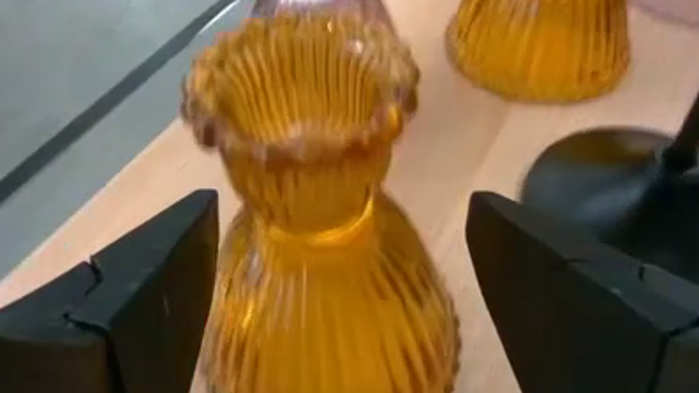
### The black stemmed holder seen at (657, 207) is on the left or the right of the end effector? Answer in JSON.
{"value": "right"}

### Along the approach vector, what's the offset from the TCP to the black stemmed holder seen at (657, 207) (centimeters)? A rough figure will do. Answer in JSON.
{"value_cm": 4}

